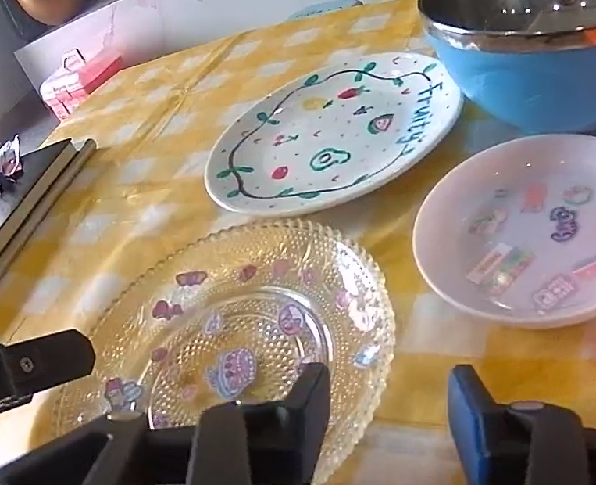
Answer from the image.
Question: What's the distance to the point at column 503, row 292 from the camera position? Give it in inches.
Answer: Its depth is about 7.7 in.

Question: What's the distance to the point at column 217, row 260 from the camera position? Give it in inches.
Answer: Its depth is about 11.0 in.

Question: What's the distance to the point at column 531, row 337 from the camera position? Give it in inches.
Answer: Its depth is about 7.1 in.

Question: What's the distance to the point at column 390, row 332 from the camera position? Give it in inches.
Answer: Its depth is about 7.6 in.

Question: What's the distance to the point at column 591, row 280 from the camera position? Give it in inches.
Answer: Its depth is about 7.1 in.

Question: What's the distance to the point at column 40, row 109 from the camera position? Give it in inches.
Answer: Its depth is about 93.0 in.

